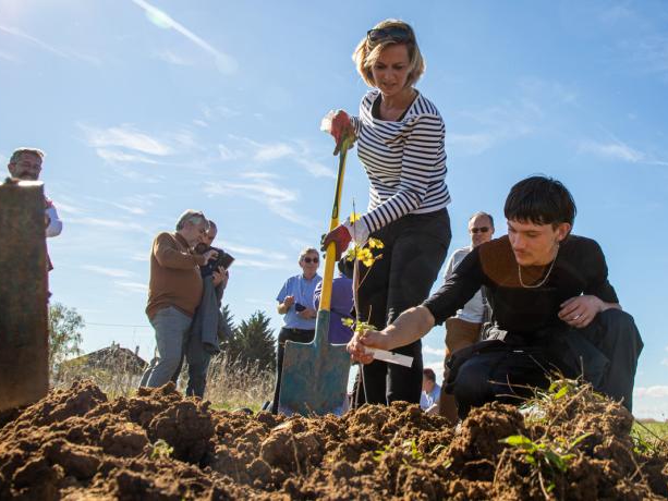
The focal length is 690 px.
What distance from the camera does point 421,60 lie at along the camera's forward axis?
3740mm

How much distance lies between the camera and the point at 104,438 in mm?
2005

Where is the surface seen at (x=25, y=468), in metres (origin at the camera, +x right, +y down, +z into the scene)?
(-0.77, 0.55, 1.72)

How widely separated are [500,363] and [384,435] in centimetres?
86

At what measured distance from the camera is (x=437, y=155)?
369 centimetres

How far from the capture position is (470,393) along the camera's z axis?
297 centimetres

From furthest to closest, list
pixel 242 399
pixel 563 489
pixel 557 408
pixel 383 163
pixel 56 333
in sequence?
pixel 56 333, pixel 242 399, pixel 383 163, pixel 557 408, pixel 563 489

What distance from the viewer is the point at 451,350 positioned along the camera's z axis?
572 cm

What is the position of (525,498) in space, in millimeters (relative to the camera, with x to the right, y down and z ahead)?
(478, 617, 1711)

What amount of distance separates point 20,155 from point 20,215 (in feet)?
10.6

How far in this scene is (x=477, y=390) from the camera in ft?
9.61

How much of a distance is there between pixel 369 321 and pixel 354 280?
0.78 ft

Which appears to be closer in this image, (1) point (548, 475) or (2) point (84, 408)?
(1) point (548, 475)

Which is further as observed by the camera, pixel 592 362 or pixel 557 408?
pixel 592 362

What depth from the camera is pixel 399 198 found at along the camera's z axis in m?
3.55

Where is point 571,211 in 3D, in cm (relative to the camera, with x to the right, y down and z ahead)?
(105, -17, 302)

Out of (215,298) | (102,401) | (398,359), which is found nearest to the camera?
(102,401)

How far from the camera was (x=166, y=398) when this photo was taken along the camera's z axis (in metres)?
2.51

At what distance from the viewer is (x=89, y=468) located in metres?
1.81

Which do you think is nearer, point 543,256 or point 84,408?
point 84,408

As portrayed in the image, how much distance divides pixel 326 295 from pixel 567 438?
226 centimetres

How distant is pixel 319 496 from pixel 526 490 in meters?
0.52

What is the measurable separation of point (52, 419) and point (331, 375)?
5.73 feet
